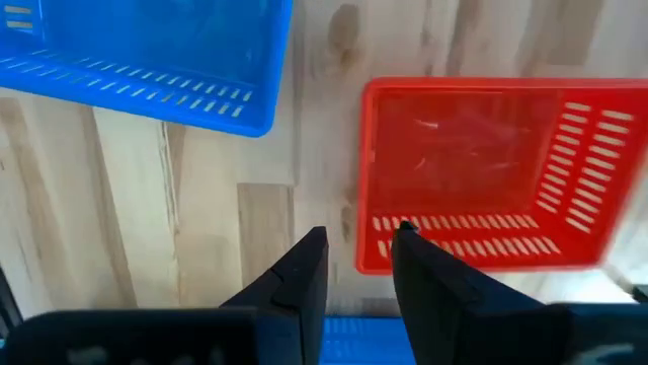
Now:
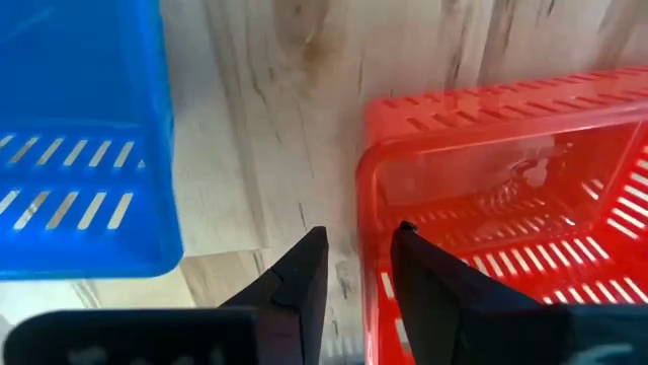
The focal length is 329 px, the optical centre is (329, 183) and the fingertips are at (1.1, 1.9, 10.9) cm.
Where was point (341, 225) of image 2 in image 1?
[349, 175]
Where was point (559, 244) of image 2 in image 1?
[503, 216]
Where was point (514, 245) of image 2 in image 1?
[471, 213]
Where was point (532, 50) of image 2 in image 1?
[476, 68]
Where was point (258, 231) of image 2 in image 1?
[294, 172]
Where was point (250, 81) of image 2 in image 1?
[309, 70]
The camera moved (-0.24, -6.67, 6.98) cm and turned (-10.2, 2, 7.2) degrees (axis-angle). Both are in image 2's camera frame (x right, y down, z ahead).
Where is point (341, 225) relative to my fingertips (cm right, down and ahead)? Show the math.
Match in image 1: (349, 175)
Lens distortion: small
With the camera's turn undone = (349, 175) rotated by (10.2, -2, -7.2) degrees = (333, 114)
Parallax in y = 114 - 225 = -111 px
Pixels from centre = 114 - 183 = -69 px
Depth = (focal length · move down - pixels from centre · move ahead) / parallax = (329 · (-6.67) - (-69) · 6.98) / (-111) = (-2194.43 - (-481.62)) / (-111) = -1712.81 / (-111) = 15.4 cm
Right of the camera = (x - centre x) · depth / focal length = (341 - 329) · 15.4 / 329 = 0.6 cm
Down from the camera = (y - centre y) · depth / focal length = (225 - 183) · 15.4 / 329 = 2.0 cm
From the fingertips = (right, down, depth) - fingertips = (0.6, 2.0, 15.4) - (1.1, 1.9, 10.9) = (-0.5, 0.1, 4.5) cm
Is that point where the fingertips would close? no
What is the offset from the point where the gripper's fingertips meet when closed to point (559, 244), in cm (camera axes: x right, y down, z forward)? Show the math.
Match in image 1: (503, 216)
Lens distortion: small
With the camera's turn undone = (503, 216) rotated by (10.2, -2, -7.2) degrees = (488, 136)
Parallax in y = 136 - 244 = -108 px
Pixels from centre = 136 - 183 = -47 px
Depth = (focal length · move down - pixels from centre · move ahead) / parallax = (329 · (-6.67) - (-47) · 6.98) / (-108) = (-2194.43 - (-328.06)) / (-108) = -1866.37 / (-108) = 17.3 cm
Right of the camera ≈ 12.3 cm
Down from the camera ≈ 3.2 cm
From the fingertips = (right, down, depth) - fingertips = (12.3, 3.2, 17.3) - (1.1, 1.9, 10.9) = (11.2, 1.3, 6.4) cm
Is that point where the fingertips would close? no
